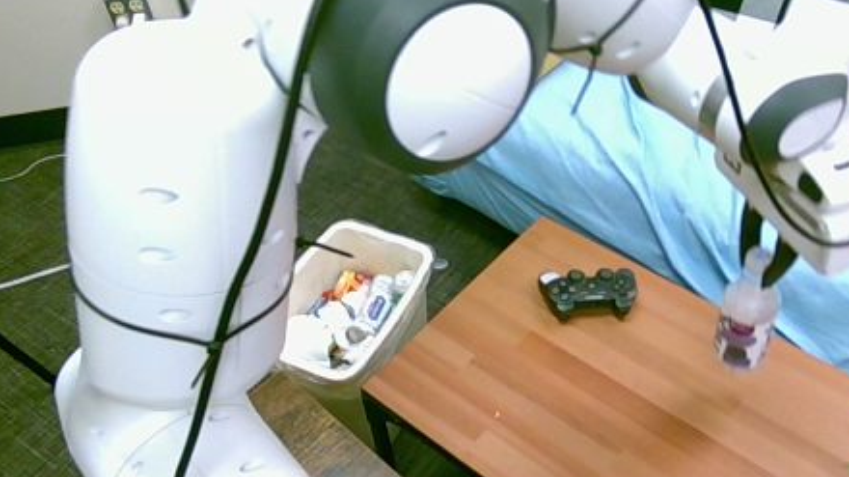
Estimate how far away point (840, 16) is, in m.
0.59
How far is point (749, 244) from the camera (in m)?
0.84
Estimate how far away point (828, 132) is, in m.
0.62
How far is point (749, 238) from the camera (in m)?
0.84
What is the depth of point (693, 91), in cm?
62.9
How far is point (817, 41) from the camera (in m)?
0.59
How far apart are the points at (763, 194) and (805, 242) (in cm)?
7.2
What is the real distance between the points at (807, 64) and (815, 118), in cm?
4.3
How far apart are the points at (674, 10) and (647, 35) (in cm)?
2.0
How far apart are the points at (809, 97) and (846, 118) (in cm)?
10.4
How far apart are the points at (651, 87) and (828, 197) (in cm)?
18.6
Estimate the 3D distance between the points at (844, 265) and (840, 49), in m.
0.21
